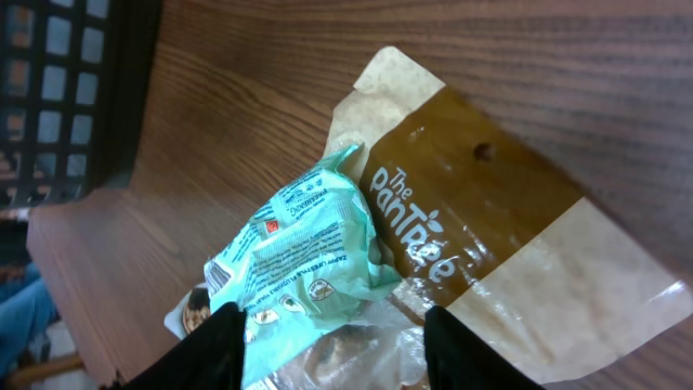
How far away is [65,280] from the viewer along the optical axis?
0.50 m

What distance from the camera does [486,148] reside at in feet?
0.45

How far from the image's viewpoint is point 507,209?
0.13 meters

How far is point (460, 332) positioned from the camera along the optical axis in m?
0.07

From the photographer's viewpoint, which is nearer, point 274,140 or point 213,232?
point 274,140

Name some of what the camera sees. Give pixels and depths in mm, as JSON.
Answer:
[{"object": "crinkly glossy mint plastic wrapper", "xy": [309, 244], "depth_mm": 137}, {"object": "matt brown paper pouch", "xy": [509, 217], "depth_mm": 126}]

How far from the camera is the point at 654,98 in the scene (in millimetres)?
122

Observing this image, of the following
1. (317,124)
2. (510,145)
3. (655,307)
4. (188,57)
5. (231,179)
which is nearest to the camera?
(655,307)

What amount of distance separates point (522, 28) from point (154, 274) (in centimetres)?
35.7

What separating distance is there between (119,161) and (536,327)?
0.38 metres

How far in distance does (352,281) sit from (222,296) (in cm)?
7.8

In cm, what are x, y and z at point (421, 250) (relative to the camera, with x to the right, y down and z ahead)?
(3.0, 2.2, 13.5)

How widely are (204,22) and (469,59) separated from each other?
0.735 feet

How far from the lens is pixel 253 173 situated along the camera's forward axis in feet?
0.82

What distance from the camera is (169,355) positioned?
66 millimetres

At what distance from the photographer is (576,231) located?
117 millimetres

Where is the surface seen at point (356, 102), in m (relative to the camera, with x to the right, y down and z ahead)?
(0.007, -0.045, 0.174)

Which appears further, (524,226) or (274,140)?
(274,140)
